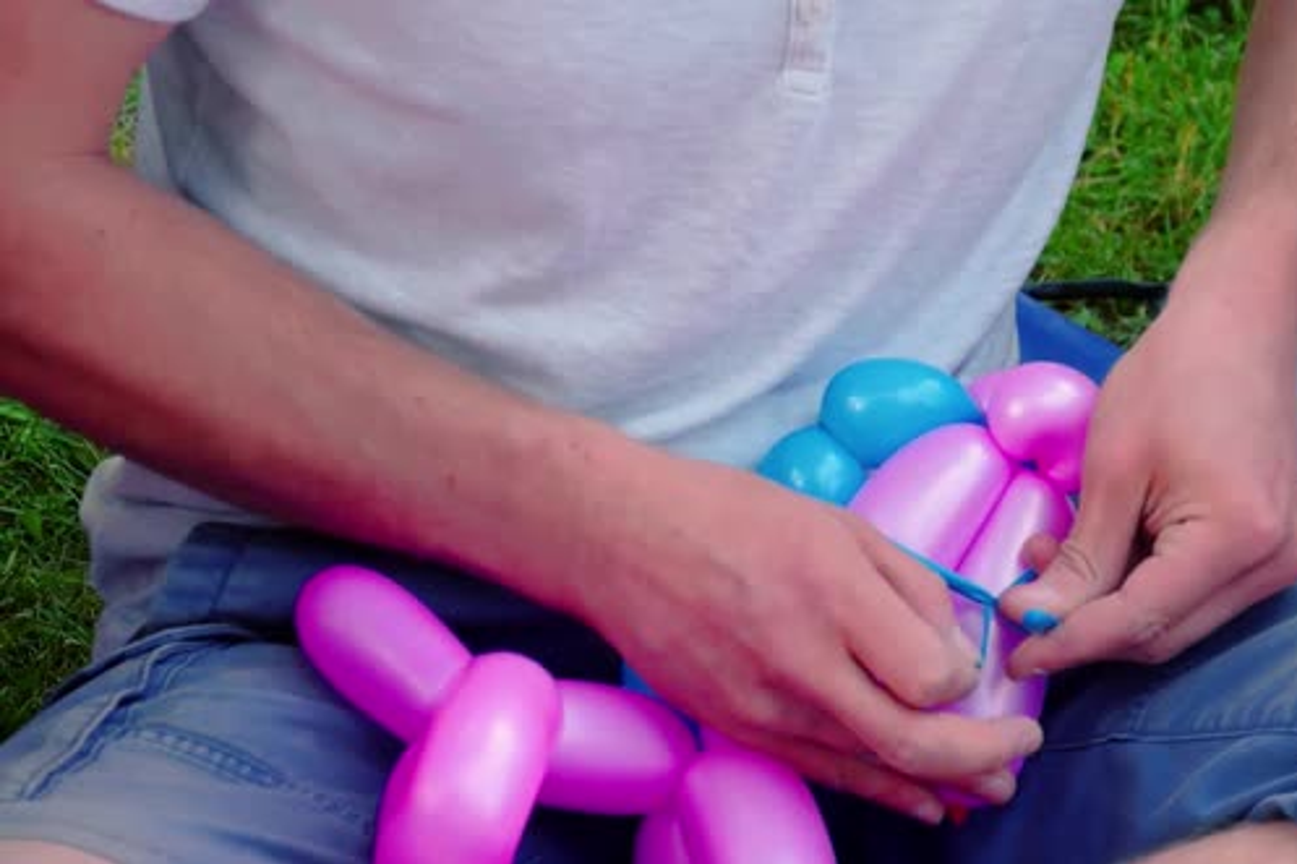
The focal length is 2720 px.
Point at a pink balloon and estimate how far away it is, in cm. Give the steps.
Location: (995, 578)
Edges: (974, 805), (1026, 471)
Size in pixels = sqrt((1026 - 974)**2 + (805 - 471)**2) = 338 px
Physical size ~ 13.1 cm
Depth = focal length * physical size / size in pixels = 2720 * 13.1 / 338 = 105.4 cm
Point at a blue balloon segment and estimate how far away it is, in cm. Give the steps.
Location: (891, 405)
Edges: (820, 416), (969, 395)
Size in pixels = sqrt((969 - 820)**2 + (416 - 395)**2) = 150 px
Physical size ~ 6.0 cm
Depth = focal length * physical size / size in pixels = 2720 * 6.0 / 150 = 108.8 cm
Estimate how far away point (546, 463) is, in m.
0.996
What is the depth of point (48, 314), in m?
0.962
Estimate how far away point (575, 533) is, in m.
0.997
